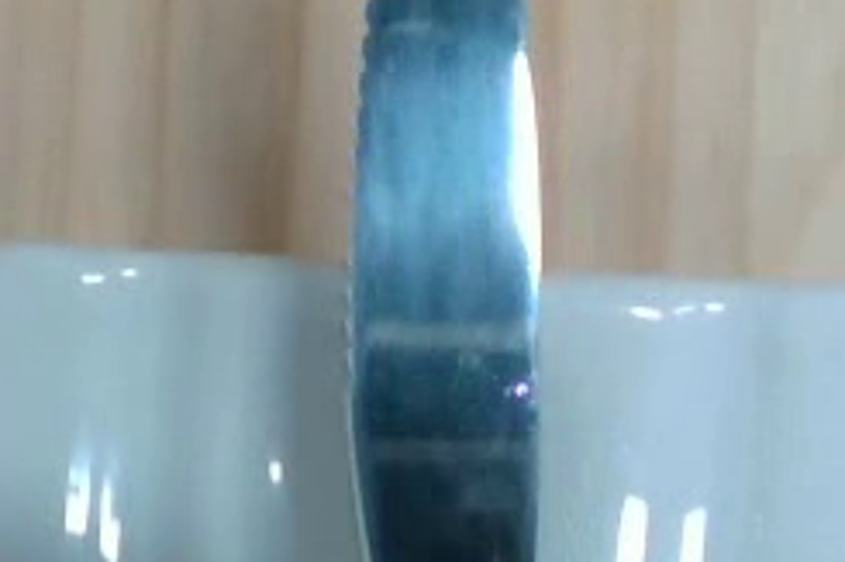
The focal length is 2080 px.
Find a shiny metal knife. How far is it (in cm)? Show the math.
Position in the image: (446, 353)
Edge pixels: (353, 315), (536, 315)
Span in pixels = 536 - 353 = 183 px
Physical span: about 1.5 cm
Distance = focal length * physical span / span in pixels = 2080 * 1.5 / 183 = 17.0 cm
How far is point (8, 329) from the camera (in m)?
0.221
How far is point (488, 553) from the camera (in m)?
0.177
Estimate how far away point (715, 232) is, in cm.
23.0
